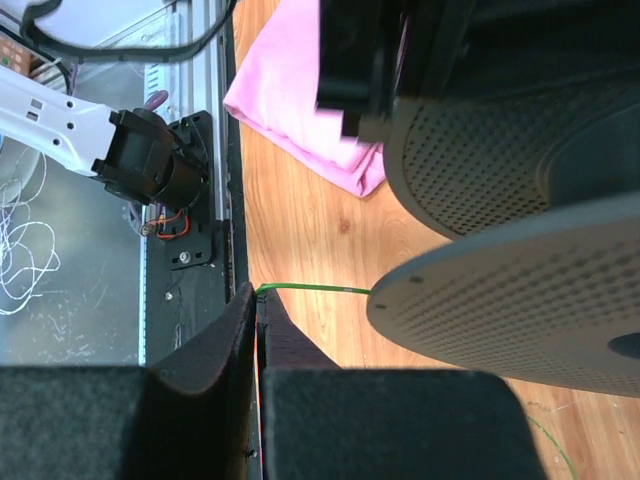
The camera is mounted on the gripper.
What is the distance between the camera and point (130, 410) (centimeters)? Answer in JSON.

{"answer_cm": 3.1}

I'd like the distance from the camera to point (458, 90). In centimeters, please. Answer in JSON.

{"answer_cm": 10.3}

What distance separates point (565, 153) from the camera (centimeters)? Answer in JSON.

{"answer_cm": 14.7}

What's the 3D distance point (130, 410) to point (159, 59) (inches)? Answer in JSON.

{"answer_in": 26.5}

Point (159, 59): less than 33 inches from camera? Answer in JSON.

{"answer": true}

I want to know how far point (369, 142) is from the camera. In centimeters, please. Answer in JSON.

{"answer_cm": 9.6}

